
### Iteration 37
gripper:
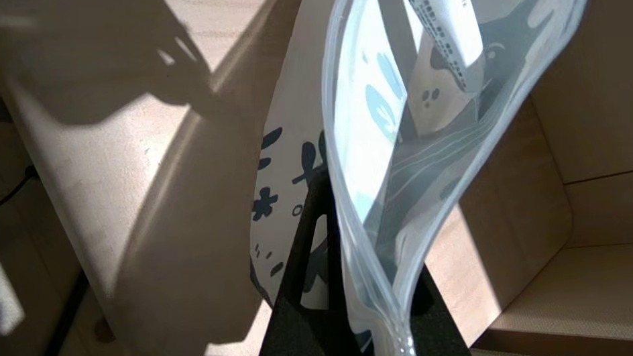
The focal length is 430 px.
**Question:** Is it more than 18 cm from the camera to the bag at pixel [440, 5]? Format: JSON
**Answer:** {"result": false}

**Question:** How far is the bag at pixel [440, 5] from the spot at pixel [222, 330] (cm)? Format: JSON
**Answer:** {"result_cm": 15.4}

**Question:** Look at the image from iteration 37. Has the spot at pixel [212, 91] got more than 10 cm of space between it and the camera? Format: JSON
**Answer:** {"result": true}

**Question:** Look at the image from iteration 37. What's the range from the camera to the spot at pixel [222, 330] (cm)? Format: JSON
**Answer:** {"result_cm": 18.6}


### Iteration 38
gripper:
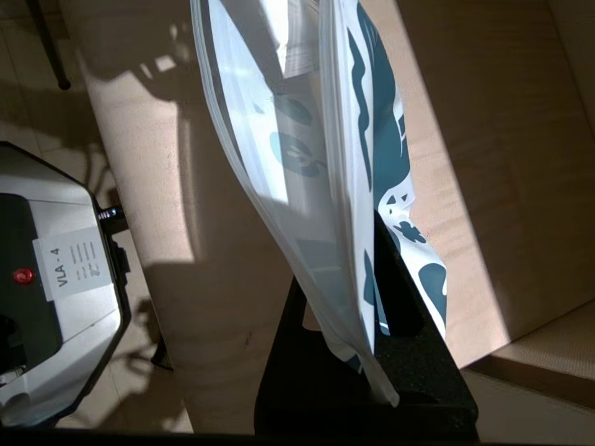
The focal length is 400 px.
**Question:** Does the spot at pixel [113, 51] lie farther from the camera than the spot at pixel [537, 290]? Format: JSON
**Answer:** {"result": false}

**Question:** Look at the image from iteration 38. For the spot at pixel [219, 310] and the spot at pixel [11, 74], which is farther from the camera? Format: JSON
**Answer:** {"result": "spot at pixel [11, 74]"}

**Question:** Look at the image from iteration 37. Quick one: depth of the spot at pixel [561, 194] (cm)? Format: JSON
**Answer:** {"result_cm": 37.9}

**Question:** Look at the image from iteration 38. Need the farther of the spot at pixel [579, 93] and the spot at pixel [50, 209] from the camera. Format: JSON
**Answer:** {"result": "spot at pixel [50, 209]"}

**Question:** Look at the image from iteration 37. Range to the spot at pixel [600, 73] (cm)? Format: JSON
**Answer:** {"result_cm": 33.8}

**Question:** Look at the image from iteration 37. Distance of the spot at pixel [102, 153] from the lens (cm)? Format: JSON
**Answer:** {"result_cm": 17.8}

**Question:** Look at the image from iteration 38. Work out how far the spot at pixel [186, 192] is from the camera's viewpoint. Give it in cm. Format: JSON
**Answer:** {"result_cm": 22.6}

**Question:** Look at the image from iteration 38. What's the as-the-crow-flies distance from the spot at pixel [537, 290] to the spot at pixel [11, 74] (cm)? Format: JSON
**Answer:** {"result_cm": 113.9}

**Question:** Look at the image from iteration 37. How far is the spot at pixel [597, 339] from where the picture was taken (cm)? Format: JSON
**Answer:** {"result_cm": 23.4}

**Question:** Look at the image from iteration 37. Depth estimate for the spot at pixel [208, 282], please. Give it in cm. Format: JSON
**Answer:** {"result_cm": 18.7}

